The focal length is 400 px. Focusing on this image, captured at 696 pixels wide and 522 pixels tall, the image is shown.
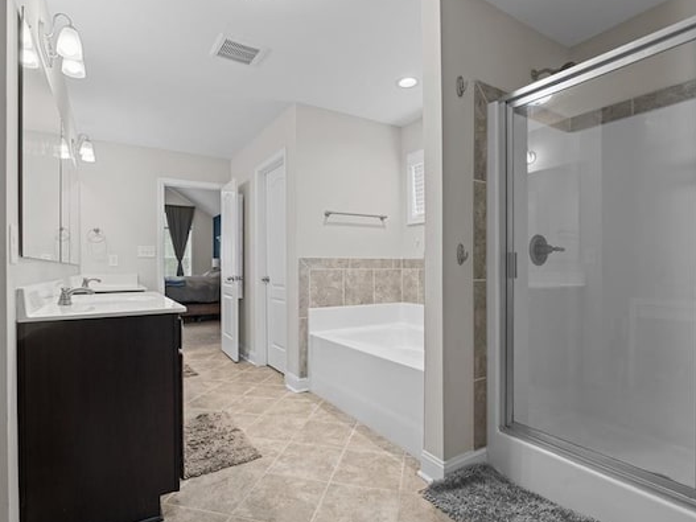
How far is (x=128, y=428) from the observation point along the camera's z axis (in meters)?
1.55

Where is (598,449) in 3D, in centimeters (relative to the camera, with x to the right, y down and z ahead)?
(107, 81, 174)

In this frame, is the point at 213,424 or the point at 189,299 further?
the point at 189,299

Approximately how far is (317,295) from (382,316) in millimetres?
686

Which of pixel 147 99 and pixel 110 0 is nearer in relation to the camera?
pixel 110 0

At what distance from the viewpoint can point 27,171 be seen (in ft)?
4.79

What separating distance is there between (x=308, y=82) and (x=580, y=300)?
230 centimetres

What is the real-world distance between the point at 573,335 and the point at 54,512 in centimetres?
239

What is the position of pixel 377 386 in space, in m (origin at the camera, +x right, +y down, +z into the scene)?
(0.18, 0.78, 2.51)

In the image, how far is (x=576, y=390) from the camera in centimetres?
208

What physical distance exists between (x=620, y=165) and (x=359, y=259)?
6.81ft

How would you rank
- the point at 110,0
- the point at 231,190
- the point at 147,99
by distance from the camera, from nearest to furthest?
the point at 110,0 → the point at 147,99 → the point at 231,190

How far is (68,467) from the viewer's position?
1427 mm

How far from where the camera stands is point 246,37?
2.38 m

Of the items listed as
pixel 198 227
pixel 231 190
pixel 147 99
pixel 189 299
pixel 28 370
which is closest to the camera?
pixel 28 370

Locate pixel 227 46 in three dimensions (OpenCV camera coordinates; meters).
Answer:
(-0.75, -1.33, 2.47)

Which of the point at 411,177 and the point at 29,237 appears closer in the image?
the point at 29,237

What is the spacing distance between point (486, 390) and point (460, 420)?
0.23 meters

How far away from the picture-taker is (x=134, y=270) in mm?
4439

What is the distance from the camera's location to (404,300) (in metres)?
3.82

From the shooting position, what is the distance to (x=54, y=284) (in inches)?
89.1

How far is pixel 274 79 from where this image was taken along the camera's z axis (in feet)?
9.55

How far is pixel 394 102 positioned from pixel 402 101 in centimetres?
7
